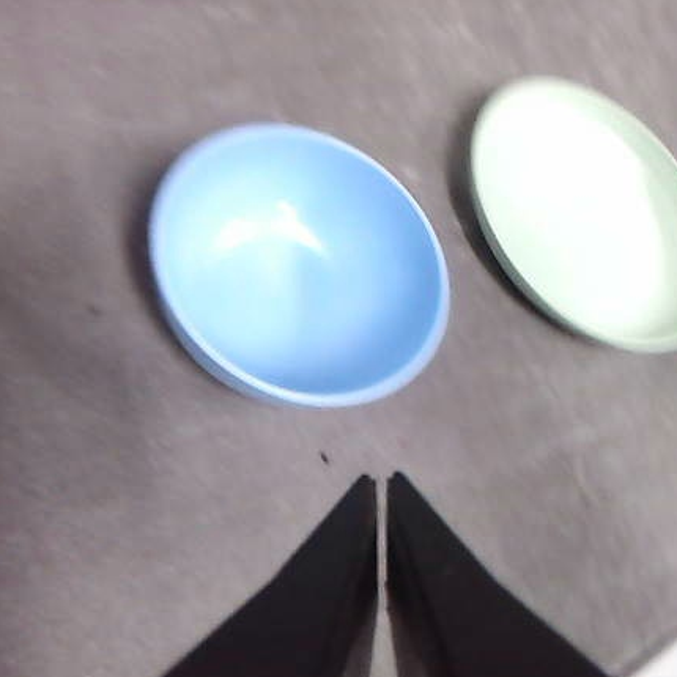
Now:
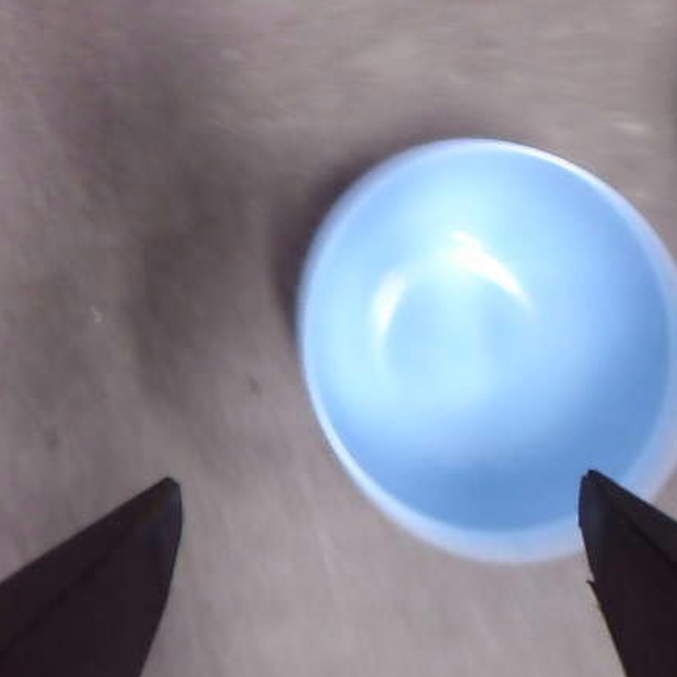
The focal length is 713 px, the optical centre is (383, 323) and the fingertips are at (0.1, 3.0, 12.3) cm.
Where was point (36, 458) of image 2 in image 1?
out of view
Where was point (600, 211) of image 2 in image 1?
[389, 199]
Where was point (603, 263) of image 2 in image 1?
[389, 238]
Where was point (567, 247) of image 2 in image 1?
[363, 223]
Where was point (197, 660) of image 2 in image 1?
[21, 535]
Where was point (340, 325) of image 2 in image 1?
[181, 252]
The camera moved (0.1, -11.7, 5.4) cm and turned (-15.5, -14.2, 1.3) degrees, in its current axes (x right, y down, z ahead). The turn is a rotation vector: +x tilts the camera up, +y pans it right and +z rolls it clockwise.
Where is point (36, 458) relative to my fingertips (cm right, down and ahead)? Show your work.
In image 1: out of view, so can't triangulate
Estimated depth ≈ 25.8 cm
Right of the camera ≈ -12.4 cm
Down from the camera ≈ 4.9 cm
Offset = (right, down, depth) - fingertips = (-12.4, 4.9, 25.8) - (0.1, 3.0, 12.3) = (-12.5, 1.9, 13.5) cm
Between the fingers? no
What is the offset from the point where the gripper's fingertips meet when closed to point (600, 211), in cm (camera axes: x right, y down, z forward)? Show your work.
In image 1: (389, 199)
Lens distortion: small
Without the rotation = (389, 199) rotated by (15.5, 14.2, -1.3) degrees = (574, -27)
Shift in y = -27 - 211 = -238 px
Pixels from centre = -27 - 323 = -350 px
Depth = (focal length * move down - pixels from centre * move ahead) / shift = (713 * (-11.7) - (-350) * 5.4) / (-238) = (-8342.1 - (-1890)) / (-238) = -6452.1 / (-238) = 27.1 cm
Right of the camera = (x - centre x) * depth / focal length = (600 - 383) * 27.1 / 713 = 8.2 cm
Down from the camera = (y - centre y) * depth / focal length = (211 - 323) * 27.1 / 713 = -4.3 cm
Offset = (right, down, depth) - fingertips = (8.2, -4.3, 27.1) - (0.1, 3.0, 12.3) = (8.1, -7.3, 14.8) cm
Between the fingers? no
